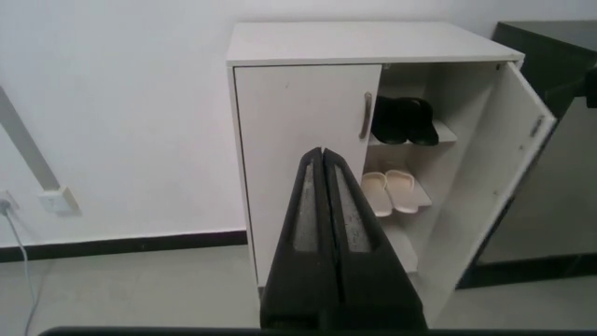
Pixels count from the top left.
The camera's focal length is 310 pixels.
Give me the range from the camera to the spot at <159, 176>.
I'd say 95.1 cm.
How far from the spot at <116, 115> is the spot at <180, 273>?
It's about 57.7 cm.
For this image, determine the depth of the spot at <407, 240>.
Close to 103.8 cm.
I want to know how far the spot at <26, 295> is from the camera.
I'd say 101.3 cm.
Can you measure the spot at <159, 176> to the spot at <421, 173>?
The distance is about 80.5 cm.
